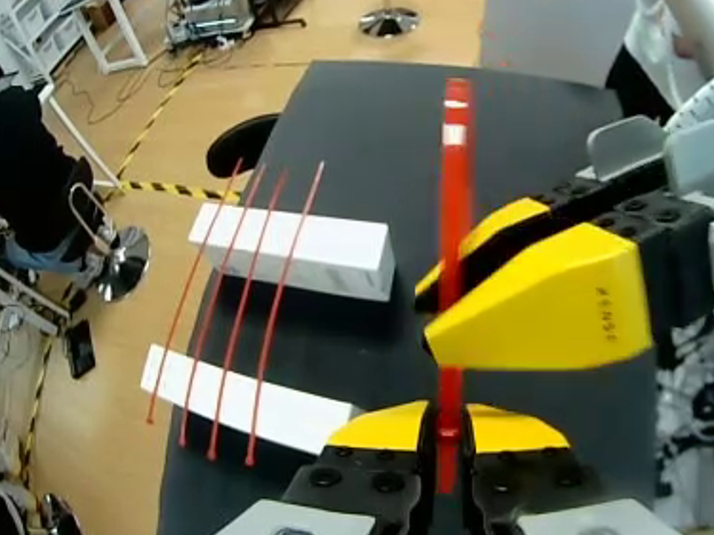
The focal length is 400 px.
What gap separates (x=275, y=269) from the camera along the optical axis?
1.841ft

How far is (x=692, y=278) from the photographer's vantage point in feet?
0.210

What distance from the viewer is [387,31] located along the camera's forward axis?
210.2 cm

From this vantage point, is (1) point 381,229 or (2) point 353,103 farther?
(2) point 353,103

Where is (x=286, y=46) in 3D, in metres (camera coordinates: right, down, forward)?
(-0.498, -1.318, 2.193)

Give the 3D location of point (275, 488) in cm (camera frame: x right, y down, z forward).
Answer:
(-12.6, 29.5, 48.2)

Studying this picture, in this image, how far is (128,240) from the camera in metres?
1.719

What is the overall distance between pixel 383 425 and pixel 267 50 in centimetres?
258.3

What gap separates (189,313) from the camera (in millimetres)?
1519

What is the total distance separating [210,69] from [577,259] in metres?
2.692

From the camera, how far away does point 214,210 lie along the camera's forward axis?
55.2 centimetres

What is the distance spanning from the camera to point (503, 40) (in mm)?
1549

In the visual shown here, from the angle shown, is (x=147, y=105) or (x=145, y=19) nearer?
(x=147, y=105)

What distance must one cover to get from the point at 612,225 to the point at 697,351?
4.253ft

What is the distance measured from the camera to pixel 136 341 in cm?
151.7

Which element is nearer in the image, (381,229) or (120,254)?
(381,229)

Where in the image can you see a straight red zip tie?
(454, 202)

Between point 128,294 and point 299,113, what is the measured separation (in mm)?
1326
